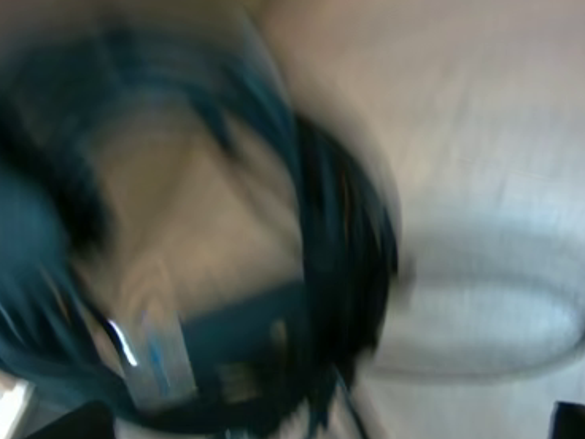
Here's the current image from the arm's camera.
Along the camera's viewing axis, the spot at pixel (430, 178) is 326 mm out.
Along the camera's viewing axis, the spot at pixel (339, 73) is 508 mm out.
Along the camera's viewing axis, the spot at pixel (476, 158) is 297 mm out.
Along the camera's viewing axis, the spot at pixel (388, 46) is 446 mm out.
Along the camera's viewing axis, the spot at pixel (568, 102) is 257 mm out.
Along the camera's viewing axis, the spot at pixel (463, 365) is 245 mm out.
